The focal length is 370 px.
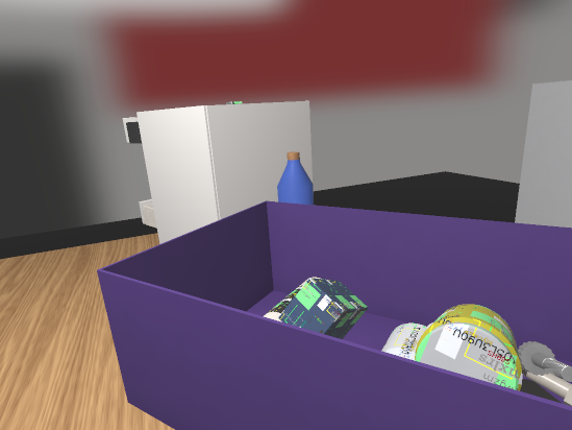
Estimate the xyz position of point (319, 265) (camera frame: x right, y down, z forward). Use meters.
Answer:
(0.071, 0.108, 0.779)

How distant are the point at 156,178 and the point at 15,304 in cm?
45.7

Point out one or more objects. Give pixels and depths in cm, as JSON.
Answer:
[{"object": "box", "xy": [324, 308], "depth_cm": 47.2}, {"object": "bolt", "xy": [538, 359], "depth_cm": 42.7}]

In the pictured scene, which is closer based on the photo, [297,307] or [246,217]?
[297,307]

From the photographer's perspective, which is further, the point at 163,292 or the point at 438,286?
the point at 438,286

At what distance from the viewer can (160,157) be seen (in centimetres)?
95.6

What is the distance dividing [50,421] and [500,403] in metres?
0.59

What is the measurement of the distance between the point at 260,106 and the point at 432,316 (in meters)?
0.60

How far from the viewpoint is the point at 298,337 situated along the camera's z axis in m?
0.33

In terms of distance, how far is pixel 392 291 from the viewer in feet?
2.31

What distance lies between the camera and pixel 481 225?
59.1cm

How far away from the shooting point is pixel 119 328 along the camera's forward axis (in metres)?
0.50

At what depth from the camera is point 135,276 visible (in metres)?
0.54

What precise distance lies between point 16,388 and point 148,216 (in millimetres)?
603

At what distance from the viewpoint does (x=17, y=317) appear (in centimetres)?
82.3

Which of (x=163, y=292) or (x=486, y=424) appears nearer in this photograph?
(x=486, y=424)

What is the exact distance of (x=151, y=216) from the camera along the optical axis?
1.11 metres

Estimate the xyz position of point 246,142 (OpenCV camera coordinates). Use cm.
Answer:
(-9.4, -17.2, 87.7)
